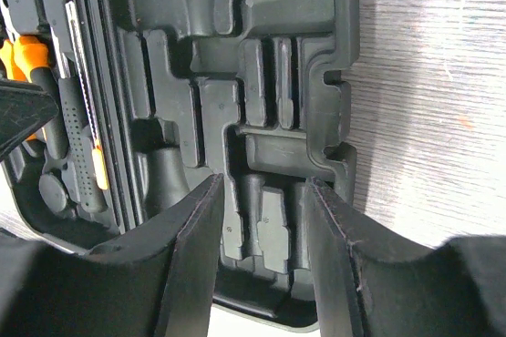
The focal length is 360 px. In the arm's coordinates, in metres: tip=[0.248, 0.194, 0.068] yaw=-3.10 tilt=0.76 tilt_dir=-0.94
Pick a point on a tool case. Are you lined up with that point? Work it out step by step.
Tool case: at (217, 25)
Going straight down, the gripper lands at: (306, 153)
Offset right in the image ≈ -0.048 m
Offset up in the image ≈ 0.065 m
Image right, in the arm's axes = (cos(yaw), sin(yaw)) = (cos(-3.10), sin(-3.10)) = (-0.999, -0.042)
Image up, in the arm's axes = (-sin(yaw), cos(yaw)) = (0.042, -0.999)
Move = offset right × image right + offset up × image up = -0.048 × (-0.999, -0.042) + 0.065 × (0.042, -0.999) = (0.051, -0.063) m
Target = tip + move = (0.248, 0.194) + (0.051, -0.063) = (0.299, 0.131) m
Length of the move = √(0.051² + (-0.063)²) = 0.081 m
Lined up (within 0.02 m)? 0.081 ≥ 0.02, so no
